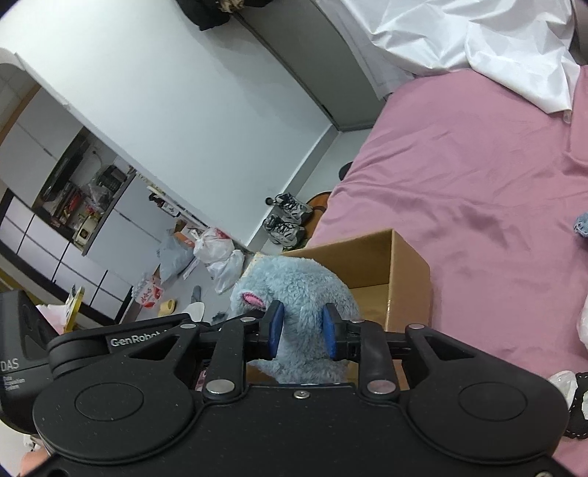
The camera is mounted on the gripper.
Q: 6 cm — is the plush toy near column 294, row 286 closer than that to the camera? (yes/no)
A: No.
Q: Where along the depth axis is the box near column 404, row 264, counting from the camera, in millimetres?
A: 205 mm.
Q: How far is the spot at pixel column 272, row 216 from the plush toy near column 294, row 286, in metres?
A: 1.079 m.
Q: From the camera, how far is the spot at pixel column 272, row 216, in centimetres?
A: 120.3 cm.
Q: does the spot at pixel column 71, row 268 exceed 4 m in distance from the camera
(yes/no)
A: No.
